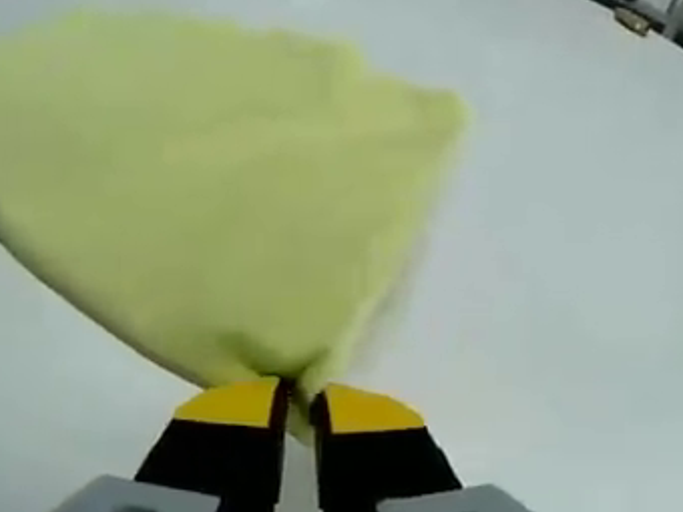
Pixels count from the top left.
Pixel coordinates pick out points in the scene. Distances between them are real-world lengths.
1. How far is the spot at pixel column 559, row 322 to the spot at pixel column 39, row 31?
41.2 cm.
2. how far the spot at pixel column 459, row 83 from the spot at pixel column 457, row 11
19.3 cm.
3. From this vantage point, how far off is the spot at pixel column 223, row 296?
13.6 cm.
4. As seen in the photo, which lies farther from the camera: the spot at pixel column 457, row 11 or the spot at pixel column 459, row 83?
The spot at pixel column 457, row 11.
